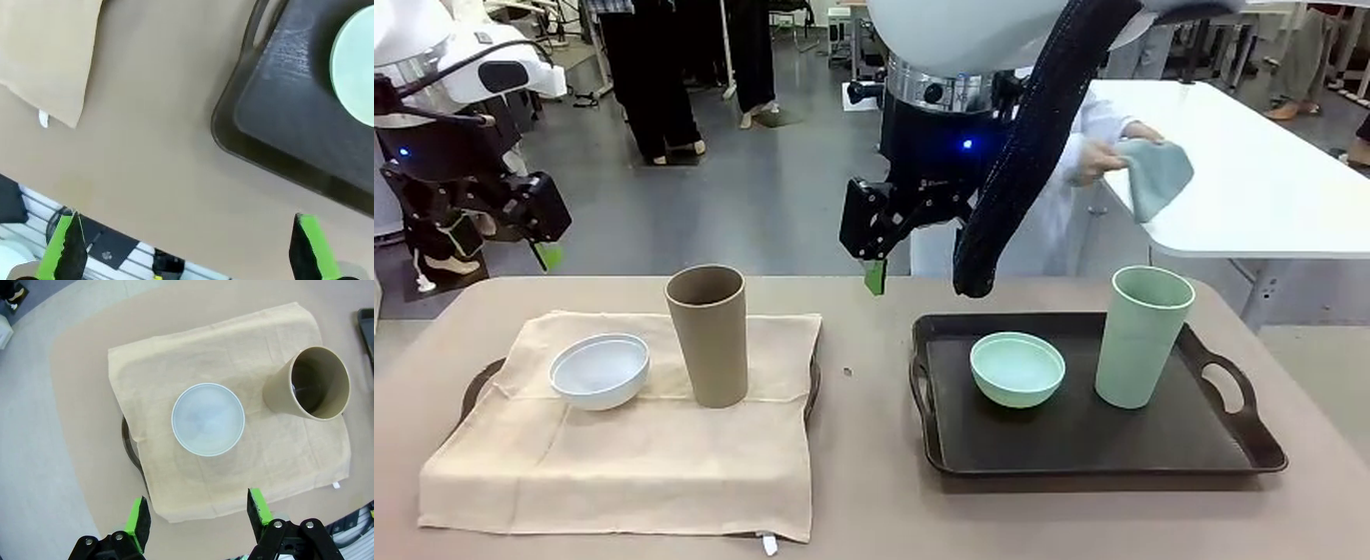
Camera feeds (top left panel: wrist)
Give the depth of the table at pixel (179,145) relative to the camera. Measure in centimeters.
40.0 cm
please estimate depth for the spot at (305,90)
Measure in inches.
14.5 in
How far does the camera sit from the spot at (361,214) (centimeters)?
39.3 cm
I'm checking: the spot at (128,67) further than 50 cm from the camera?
No
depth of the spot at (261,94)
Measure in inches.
14.7 in
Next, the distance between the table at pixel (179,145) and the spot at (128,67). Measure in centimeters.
9.7 cm
